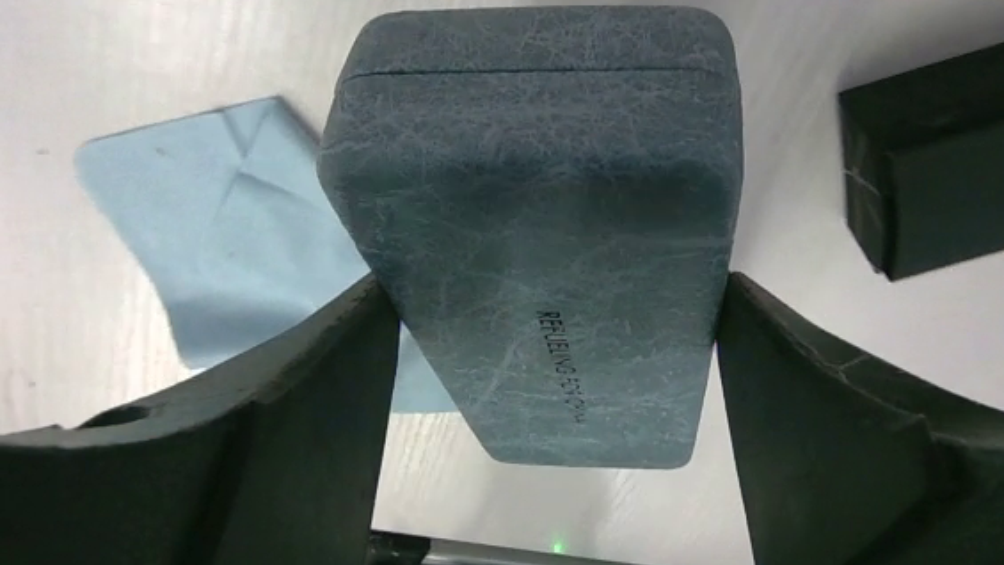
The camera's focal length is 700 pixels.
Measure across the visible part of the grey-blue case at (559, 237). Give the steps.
Actual size: about 6.4 cm
Edges: (352, 237), (731, 237)
Size in the image = 731 - 352 = 379 px
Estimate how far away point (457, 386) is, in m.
0.171
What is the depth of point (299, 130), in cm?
20.4
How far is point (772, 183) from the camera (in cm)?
22.7
